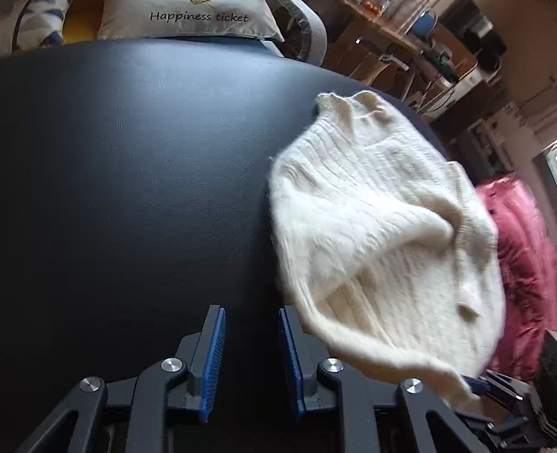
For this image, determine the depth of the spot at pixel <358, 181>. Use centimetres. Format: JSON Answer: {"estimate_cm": 28.6}
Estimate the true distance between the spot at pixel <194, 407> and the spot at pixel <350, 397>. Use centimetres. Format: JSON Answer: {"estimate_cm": 4.4}
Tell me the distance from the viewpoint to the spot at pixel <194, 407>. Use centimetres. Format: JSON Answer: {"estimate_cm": 6.2}
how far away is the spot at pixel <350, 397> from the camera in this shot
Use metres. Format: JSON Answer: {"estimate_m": 0.063}
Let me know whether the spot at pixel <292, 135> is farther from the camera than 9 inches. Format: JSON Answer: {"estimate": true}
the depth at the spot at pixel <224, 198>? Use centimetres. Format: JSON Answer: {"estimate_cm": 22.6}
